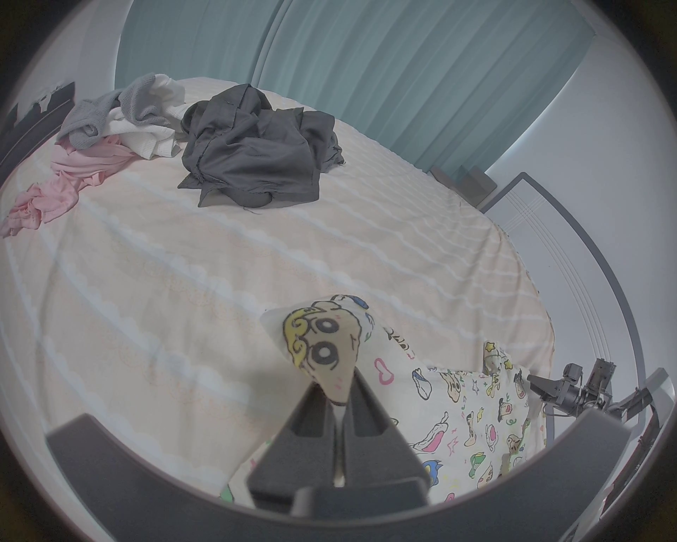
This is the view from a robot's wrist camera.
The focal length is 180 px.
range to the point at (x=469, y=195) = 109cm
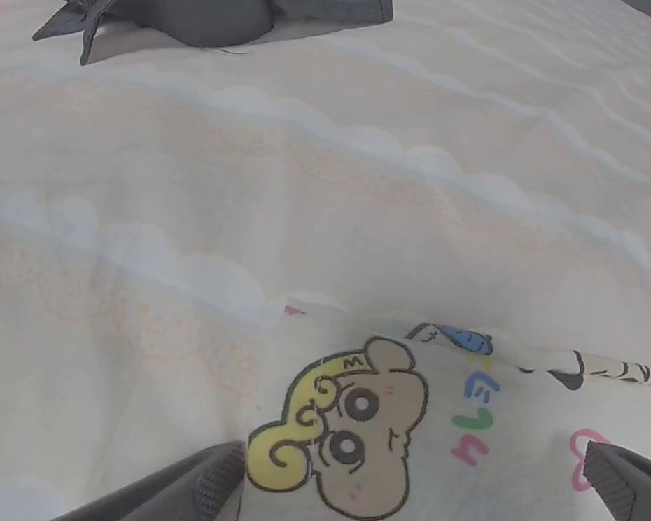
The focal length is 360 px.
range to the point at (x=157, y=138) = 13cm
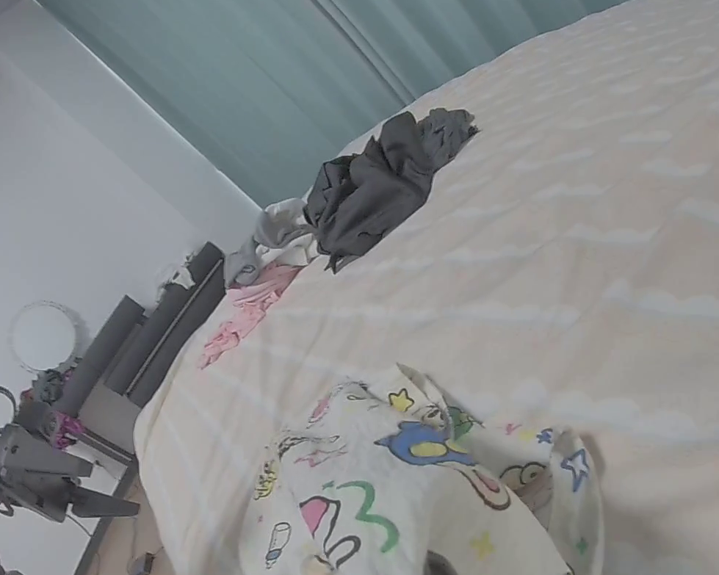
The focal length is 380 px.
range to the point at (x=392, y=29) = 143cm
